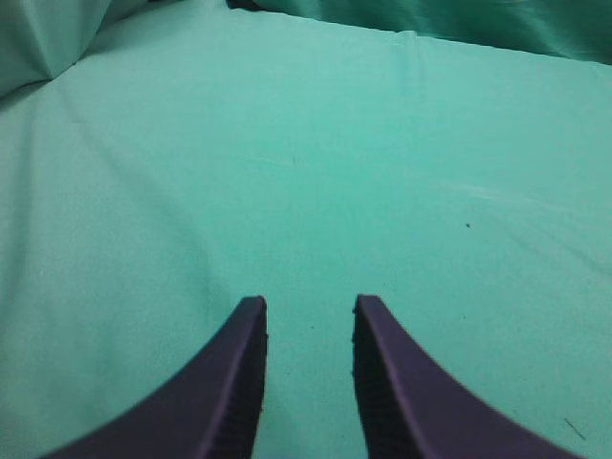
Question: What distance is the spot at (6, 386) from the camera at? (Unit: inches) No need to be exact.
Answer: ~9 in

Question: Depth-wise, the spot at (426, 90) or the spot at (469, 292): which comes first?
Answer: the spot at (469, 292)

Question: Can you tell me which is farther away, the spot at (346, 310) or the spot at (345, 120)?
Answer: the spot at (345, 120)

